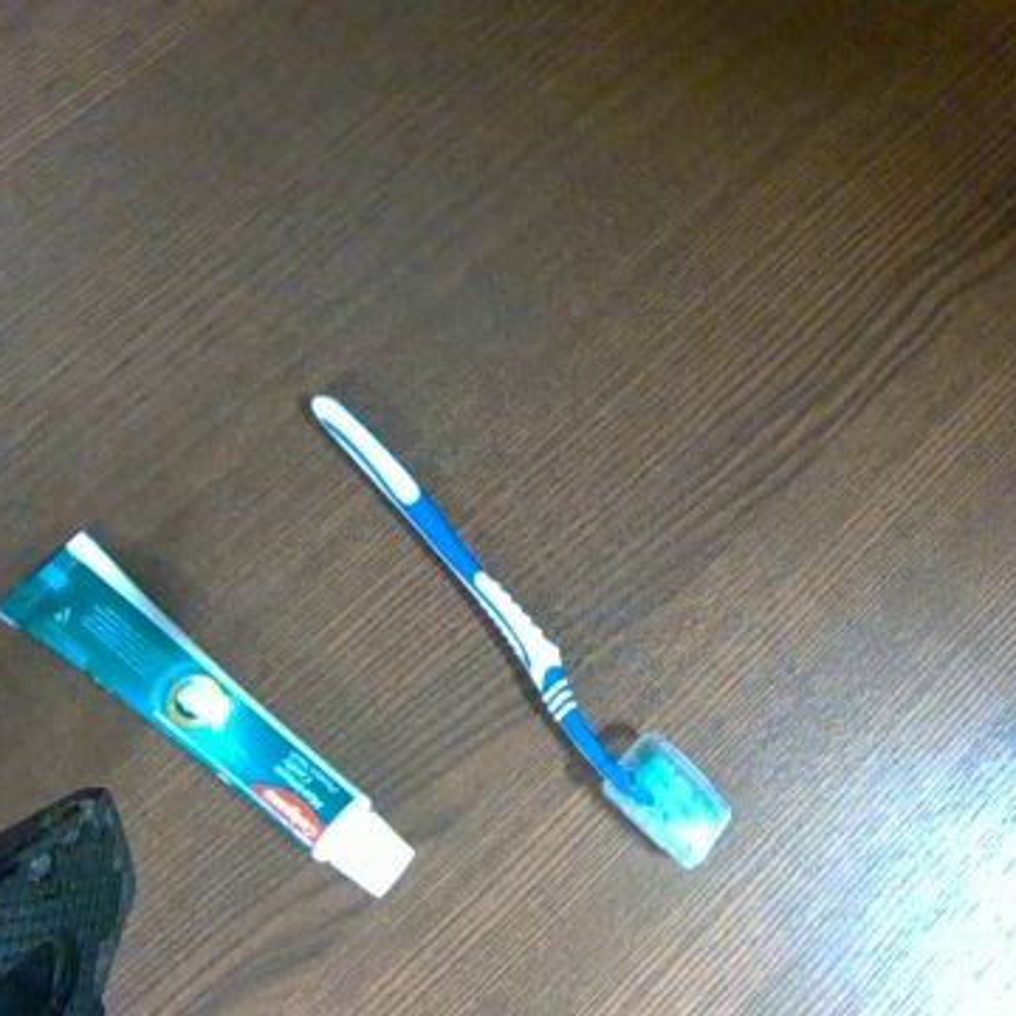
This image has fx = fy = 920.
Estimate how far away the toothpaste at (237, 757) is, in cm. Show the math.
Real size: about 14.5 cm
Opposite edges: (39, 572), (383, 894)
Size in pixels = sqrt((383 - 39)^2 + (894 - 572)^2) = 471 px
Depth = focal length * real size / size in pixels = 920 * 14.5 / 471 = 28.3 cm
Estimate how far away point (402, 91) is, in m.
0.345
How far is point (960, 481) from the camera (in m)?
0.317
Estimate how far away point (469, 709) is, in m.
0.288
